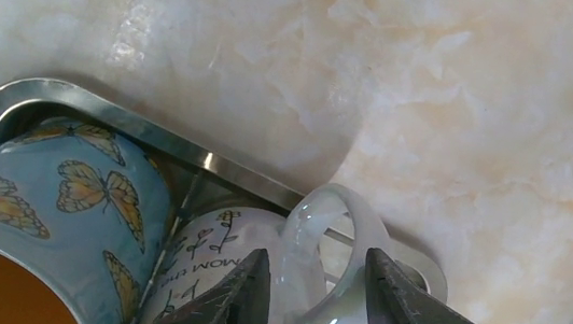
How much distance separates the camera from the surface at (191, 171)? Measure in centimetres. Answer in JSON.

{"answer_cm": 24.2}

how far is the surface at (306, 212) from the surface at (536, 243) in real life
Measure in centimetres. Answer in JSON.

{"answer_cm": 15.1}

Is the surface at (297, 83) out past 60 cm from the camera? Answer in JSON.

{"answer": false}

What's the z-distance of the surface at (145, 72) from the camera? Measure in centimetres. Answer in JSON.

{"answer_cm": 22.7}

